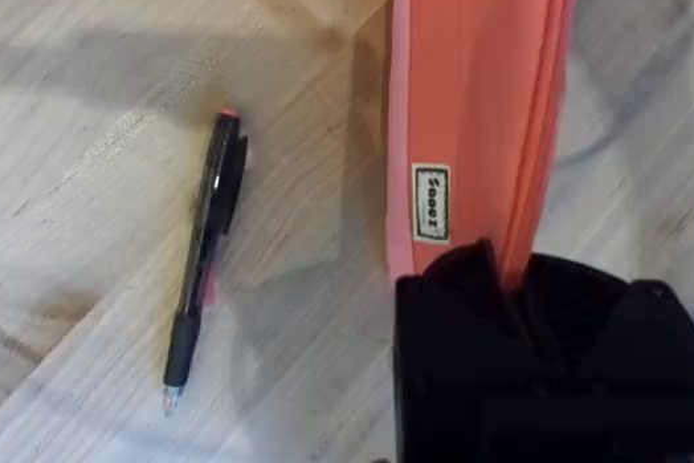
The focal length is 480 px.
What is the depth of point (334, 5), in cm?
23.4
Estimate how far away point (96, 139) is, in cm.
20.7
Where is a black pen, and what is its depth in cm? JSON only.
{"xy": [227, 146], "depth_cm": 21.7}
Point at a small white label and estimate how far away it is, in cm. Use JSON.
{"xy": [427, 223], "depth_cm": 20.5}
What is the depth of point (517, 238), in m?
0.155
